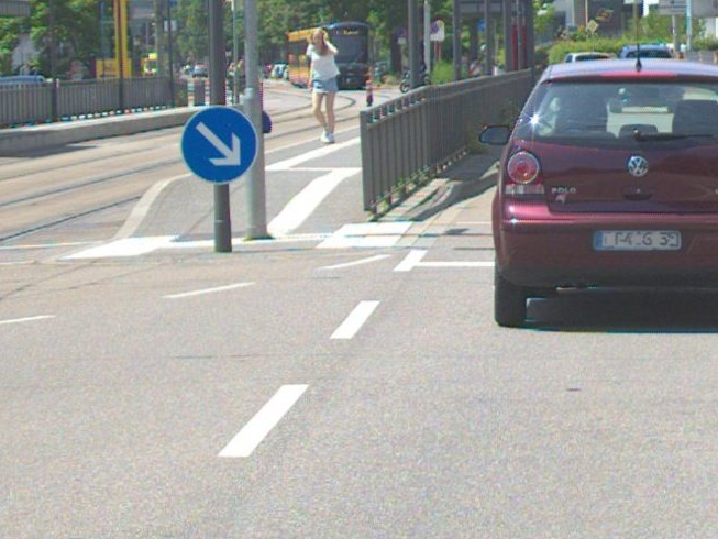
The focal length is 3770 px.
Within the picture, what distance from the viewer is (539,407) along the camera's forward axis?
15.5 metres

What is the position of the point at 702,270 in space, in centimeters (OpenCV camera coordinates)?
(180, 0, 1980)

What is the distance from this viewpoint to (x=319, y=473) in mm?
13148

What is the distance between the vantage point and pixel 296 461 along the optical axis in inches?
533

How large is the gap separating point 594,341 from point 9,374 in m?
3.07

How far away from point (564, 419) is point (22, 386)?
2.94 meters

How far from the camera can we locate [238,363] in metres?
17.9

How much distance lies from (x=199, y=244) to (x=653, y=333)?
31.3 ft

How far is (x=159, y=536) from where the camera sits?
37.6 feet

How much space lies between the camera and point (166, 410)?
51.0ft

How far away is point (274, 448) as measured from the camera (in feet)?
45.8

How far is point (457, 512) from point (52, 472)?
190 cm

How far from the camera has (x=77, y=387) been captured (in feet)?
55.2

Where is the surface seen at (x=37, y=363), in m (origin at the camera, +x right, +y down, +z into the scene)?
(-1.53, 0.44, 18.21)

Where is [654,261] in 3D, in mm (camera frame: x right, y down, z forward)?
(1546, -44, 19728)

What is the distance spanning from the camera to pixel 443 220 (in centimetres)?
3075
